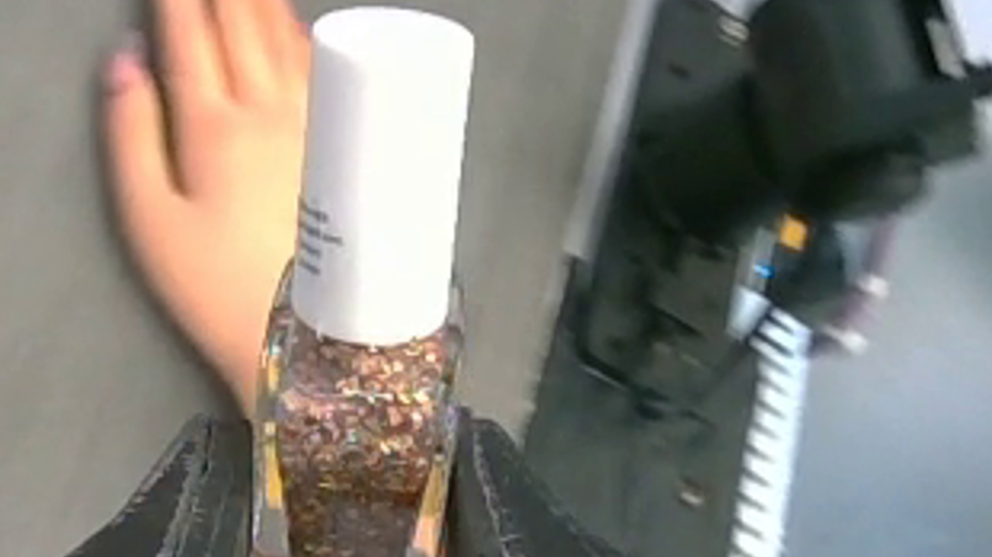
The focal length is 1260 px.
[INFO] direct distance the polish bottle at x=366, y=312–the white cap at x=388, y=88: 2 cm
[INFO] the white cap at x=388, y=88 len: 3 cm
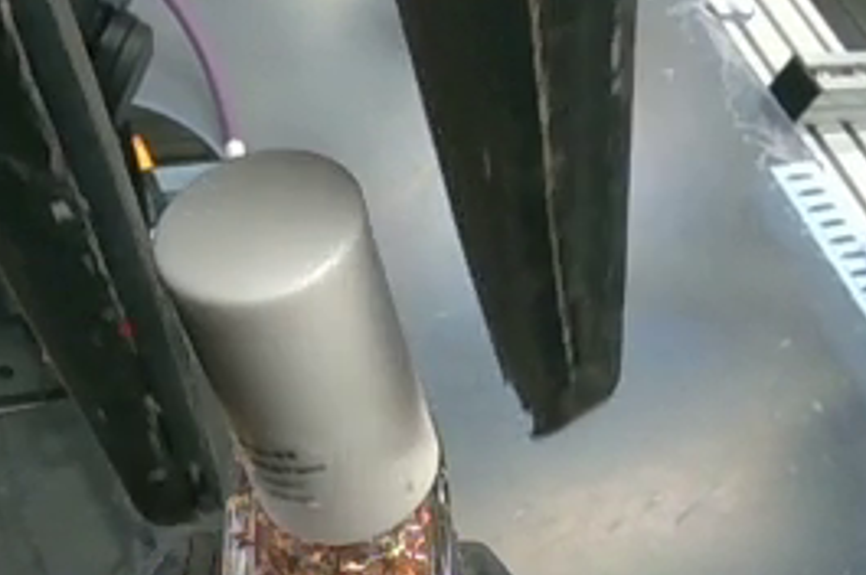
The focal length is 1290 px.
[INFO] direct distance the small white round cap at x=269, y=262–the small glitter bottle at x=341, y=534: 3 cm
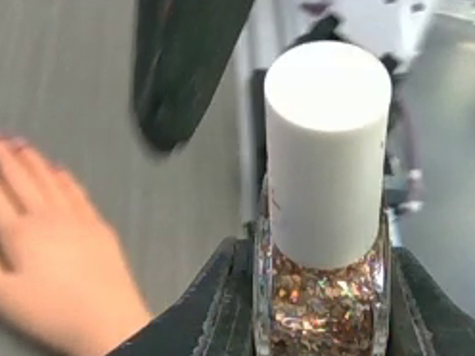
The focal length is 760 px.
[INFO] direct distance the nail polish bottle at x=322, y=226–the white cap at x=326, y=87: 2 cm
